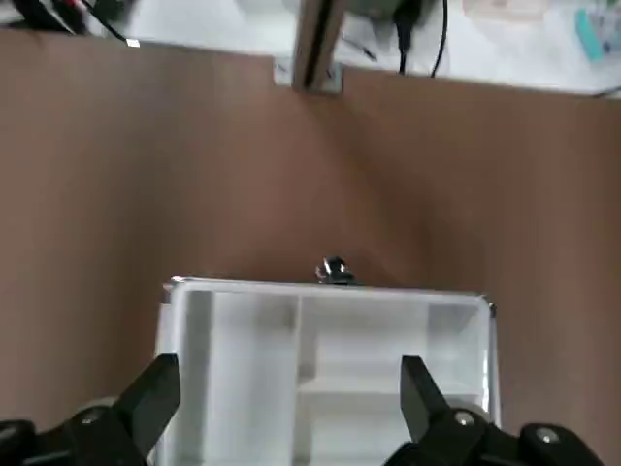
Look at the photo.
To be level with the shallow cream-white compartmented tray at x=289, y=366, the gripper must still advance 14.9 centimeters.
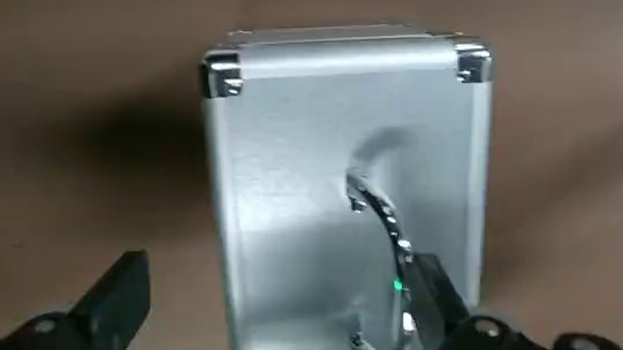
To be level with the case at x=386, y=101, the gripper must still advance 8.9 centimeters.
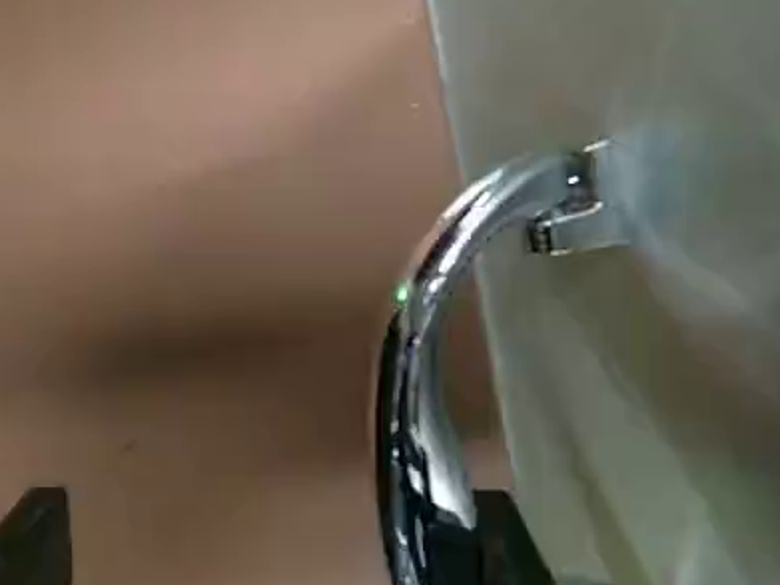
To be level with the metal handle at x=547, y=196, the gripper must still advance 3.6 centimeters.
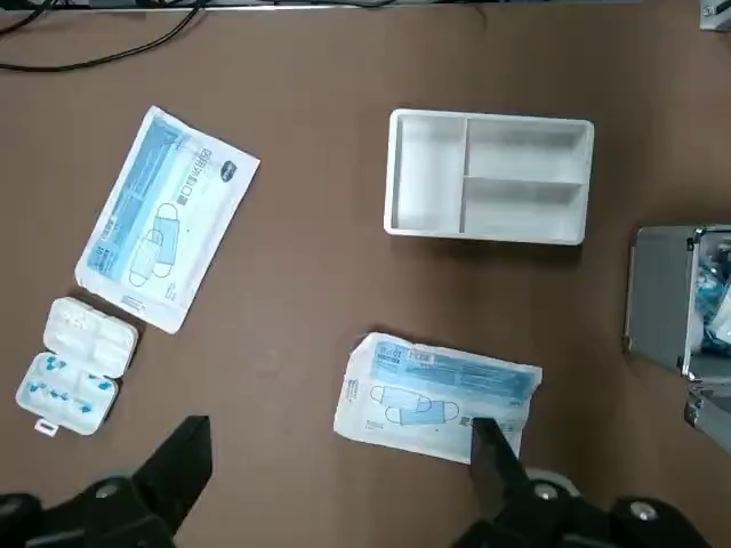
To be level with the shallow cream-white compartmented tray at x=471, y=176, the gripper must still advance 40.6 centimeters.
